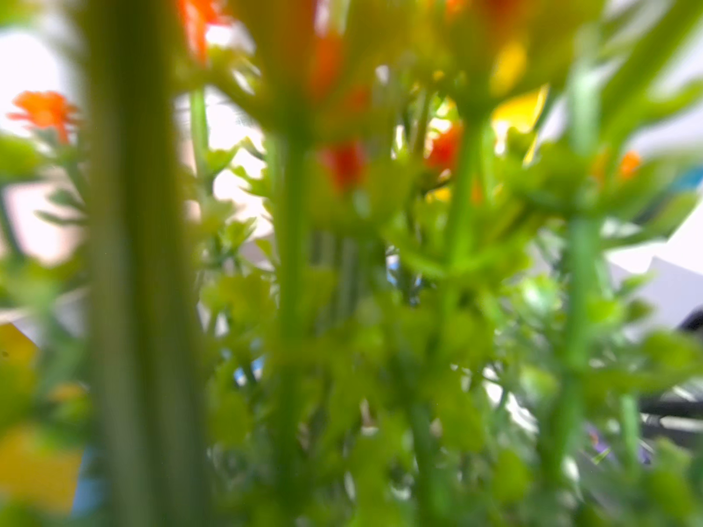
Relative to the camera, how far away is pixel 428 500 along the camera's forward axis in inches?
2.77

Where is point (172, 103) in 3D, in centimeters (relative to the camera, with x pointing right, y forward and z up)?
(-3.6, 6.0, 3.0)

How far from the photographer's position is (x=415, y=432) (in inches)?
2.87

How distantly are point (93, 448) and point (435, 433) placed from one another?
76mm

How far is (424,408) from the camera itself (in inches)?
2.89

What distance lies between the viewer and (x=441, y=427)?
0.241ft

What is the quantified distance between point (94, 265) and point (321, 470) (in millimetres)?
64

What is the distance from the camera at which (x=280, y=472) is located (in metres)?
0.073

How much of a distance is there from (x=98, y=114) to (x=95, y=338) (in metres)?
0.040

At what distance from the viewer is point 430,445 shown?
0.239ft

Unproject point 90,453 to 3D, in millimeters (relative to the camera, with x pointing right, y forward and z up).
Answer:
(-53, 62, -36)

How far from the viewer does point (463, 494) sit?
2.64 inches

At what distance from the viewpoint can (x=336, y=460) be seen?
7.2 cm

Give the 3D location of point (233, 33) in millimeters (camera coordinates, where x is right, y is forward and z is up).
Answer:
(-22, 55, 40)

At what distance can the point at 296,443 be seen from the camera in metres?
0.074
